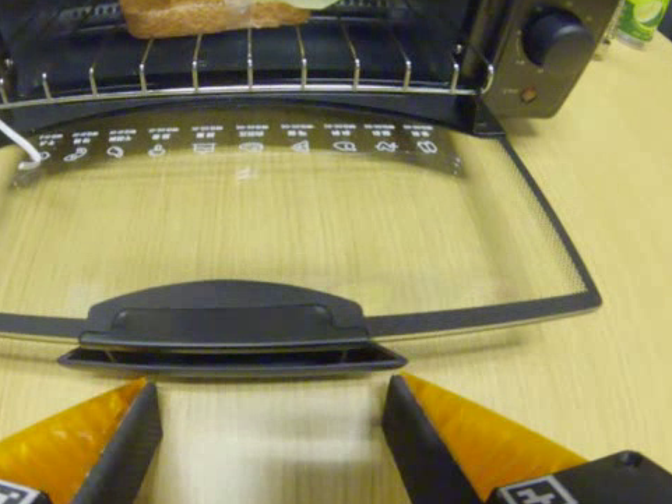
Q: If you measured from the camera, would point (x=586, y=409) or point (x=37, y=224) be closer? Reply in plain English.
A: Point (x=586, y=409), by the look of it.
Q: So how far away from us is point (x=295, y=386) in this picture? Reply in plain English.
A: It's 151 millimeters away.
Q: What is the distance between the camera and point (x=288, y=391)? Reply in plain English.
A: The camera is 149 millimeters from point (x=288, y=391).
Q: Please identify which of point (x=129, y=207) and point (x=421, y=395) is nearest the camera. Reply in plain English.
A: Point (x=421, y=395) is nearer the lens.
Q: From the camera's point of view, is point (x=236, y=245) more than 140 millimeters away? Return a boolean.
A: true
